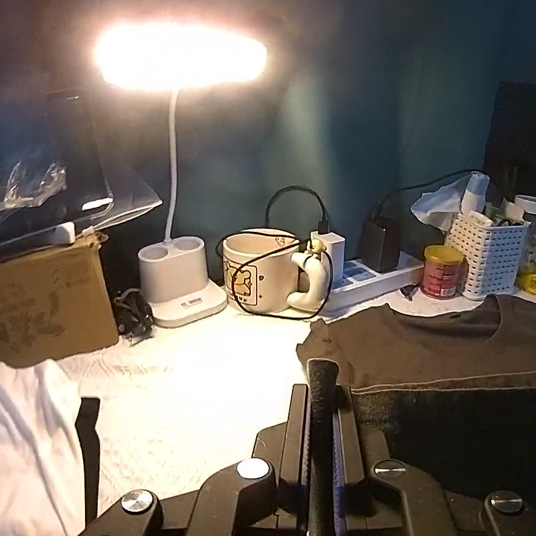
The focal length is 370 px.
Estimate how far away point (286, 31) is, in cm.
31.4
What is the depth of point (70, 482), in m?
0.21
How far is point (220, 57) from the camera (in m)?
0.28
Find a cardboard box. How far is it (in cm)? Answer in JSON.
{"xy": [36, 307], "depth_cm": 30.0}
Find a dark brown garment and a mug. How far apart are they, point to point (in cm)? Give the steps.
Dark brown garment: at (379, 345), depth ≈ 41.0 cm
Mug: at (264, 285), depth ≈ 44.9 cm
Offset across the image ≈ 14.9 cm
Depth offset = 44.9 − 41.0 = 3.9 cm
Straight-line distance = √(offset across the image² + depth offset²) = √(14.9² + 3.9²) = 15.4 cm
